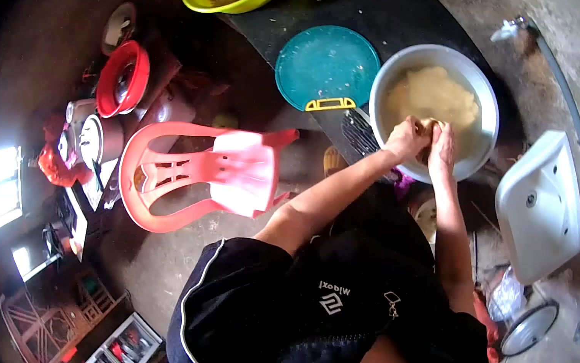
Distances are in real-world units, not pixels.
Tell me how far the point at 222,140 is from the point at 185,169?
0.723ft

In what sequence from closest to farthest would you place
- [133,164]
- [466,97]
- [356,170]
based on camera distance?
1. [356,170]
2. [466,97]
3. [133,164]

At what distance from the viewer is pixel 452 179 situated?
395 mm

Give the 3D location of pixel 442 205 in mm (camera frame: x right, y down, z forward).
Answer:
(289, 43, 381)

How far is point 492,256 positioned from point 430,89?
1430 millimetres

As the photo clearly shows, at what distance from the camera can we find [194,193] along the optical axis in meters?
1.68

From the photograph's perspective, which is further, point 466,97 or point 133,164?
point 133,164

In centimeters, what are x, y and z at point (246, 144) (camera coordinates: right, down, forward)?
(-19.6, -16.2, 102.5)

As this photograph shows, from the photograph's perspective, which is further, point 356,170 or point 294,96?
point 294,96

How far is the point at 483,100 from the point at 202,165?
3.716 ft

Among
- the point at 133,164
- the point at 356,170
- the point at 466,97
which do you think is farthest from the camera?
the point at 133,164

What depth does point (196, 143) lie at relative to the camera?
148.4 centimetres

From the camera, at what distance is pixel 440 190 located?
0.39 m

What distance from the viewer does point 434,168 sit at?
401 mm

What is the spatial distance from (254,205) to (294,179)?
18.92 inches

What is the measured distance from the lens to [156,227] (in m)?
0.85

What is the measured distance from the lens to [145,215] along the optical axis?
0.81 meters

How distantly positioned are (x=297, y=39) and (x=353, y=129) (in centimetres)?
33.3

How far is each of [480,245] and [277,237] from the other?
171.4 cm

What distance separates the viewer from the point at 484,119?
18.61 inches

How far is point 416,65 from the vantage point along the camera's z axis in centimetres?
50.3

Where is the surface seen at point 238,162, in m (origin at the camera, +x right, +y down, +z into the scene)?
(-0.236, -0.086, 1.064)
